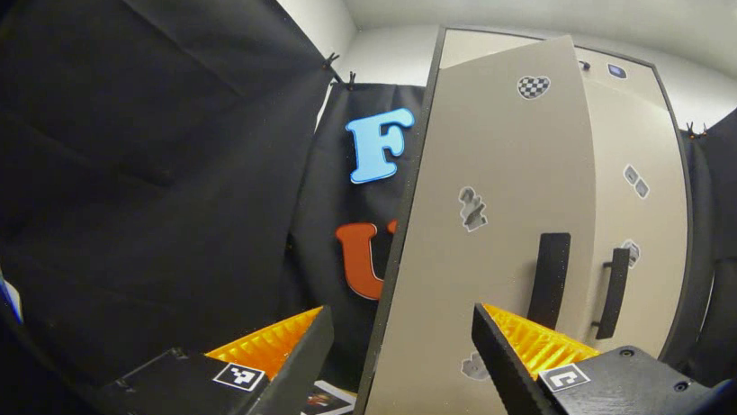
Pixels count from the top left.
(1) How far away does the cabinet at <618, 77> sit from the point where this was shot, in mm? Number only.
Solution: 330
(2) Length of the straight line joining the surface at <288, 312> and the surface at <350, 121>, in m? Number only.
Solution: 0.839
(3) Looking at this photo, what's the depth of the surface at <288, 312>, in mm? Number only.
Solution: 946
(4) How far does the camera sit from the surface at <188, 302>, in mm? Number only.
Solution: 630
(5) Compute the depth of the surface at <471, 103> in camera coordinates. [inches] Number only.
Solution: 14.3
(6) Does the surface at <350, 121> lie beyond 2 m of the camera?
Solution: No.
